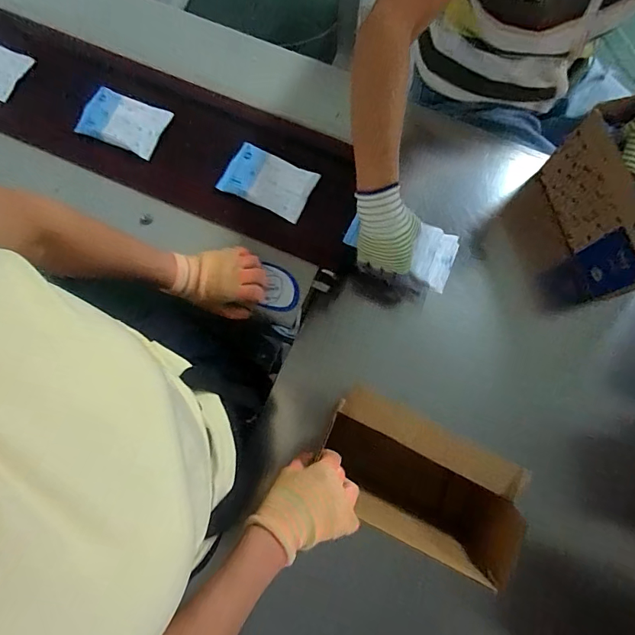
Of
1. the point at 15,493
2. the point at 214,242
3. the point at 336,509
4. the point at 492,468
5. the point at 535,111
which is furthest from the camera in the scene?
the point at 535,111

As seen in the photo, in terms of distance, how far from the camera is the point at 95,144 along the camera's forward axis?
0.68 m

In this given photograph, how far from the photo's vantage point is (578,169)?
2.141 feet

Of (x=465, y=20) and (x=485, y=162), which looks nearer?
(x=465, y=20)

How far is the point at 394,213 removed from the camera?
1.815ft

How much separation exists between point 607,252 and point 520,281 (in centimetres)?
14.5

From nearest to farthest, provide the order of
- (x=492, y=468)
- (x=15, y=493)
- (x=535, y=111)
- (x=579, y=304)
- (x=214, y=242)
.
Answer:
1. (x=15, y=493)
2. (x=492, y=468)
3. (x=214, y=242)
4. (x=579, y=304)
5. (x=535, y=111)

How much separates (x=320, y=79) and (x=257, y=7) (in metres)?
0.83

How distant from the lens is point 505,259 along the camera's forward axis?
0.78m

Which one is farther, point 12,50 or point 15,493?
point 12,50

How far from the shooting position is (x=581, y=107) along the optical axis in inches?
32.55

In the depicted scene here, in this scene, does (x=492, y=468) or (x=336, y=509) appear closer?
(x=336, y=509)

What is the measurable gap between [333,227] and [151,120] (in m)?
0.33

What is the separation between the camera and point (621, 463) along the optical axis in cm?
73.8

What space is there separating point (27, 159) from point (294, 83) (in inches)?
16.79

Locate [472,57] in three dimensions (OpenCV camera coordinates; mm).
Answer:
(263, -440, 739)

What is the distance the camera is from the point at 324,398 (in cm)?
77.5

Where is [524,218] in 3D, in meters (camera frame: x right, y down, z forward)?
(0.361, -0.172, 0.761)

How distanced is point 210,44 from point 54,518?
0.77 m

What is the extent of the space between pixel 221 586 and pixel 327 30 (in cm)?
140.0

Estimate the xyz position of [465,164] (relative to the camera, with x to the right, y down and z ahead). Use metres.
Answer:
(0.271, -0.280, 0.798)

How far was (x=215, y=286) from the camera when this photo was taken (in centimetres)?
60.5

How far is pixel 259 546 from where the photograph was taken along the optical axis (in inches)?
16.96
